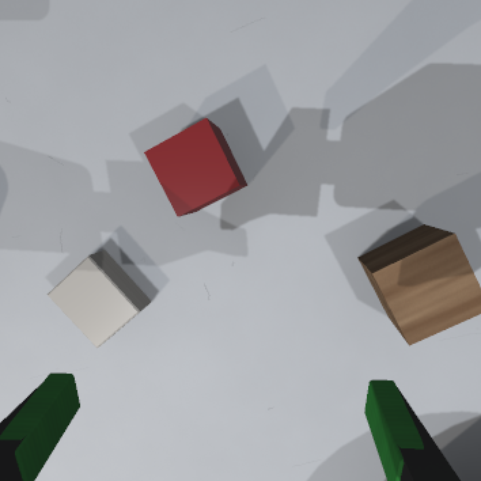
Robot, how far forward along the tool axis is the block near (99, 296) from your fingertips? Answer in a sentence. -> Moving straight along its axis, the tool tip reaches the level of the block near (99, 296) after 0.084 m.
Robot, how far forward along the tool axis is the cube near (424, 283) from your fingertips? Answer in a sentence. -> Moving straight along its axis, the tool tip reaches the level of the cube near (424, 283) after 0.058 m.
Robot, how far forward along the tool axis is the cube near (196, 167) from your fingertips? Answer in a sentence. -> Moving straight along its axis, the tool tip reaches the level of the cube near (196, 167) after 0.079 m.
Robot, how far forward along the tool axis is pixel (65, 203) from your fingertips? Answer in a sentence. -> Moving straight along its axis, the tool tip reaches the level of pixel (65, 203) after 0.111 m.
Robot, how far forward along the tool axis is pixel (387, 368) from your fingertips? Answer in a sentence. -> Moving straight along its axis, the tool tip reaches the level of pixel (387, 368) after 0.082 m.
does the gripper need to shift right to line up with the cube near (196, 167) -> No.
